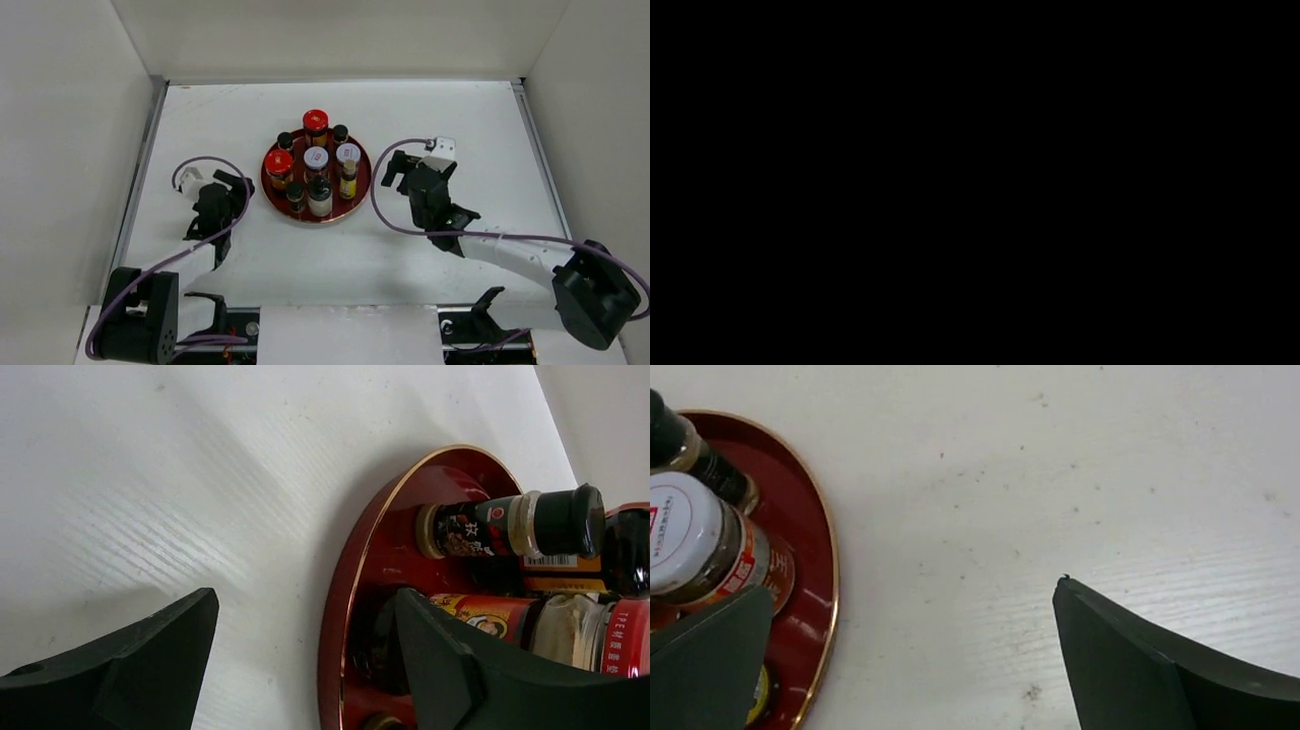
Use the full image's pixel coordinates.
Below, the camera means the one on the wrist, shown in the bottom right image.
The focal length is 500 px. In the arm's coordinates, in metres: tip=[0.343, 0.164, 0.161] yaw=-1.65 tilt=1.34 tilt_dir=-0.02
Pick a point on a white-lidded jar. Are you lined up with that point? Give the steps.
White-lidded jar: at (660, 534)
Going straight down, the gripper lands at: (985, 674)
Offset right in the picture ≈ -0.135 m
Offset up in the picture ≈ 0.055 m
Picture right, in the arm's axes = (cos(yaw), sin(yaw)) = (cos(-1.65), sin(-1.65)) = (-0.079, -0.997)
Picture up, in the arm's axes = (-sin(yaw), cos(yaw)) = (0.997, -0.079)
Move = offset right × picture right + offset up × picture up = -0.135 × (-0.079, -0.997) + 0.055 × (0.997, -0.079) = (0.066, 0.130) m
New position = tip + move = (0.343, 0.164) + (0.066, 0.130) = (0.409, 0.294) m
Length of the move = √(0.066² + 0.130²) = 0.146 m
Lined up (within 0.02 m)? 0.146 ≥ 0.02, so no
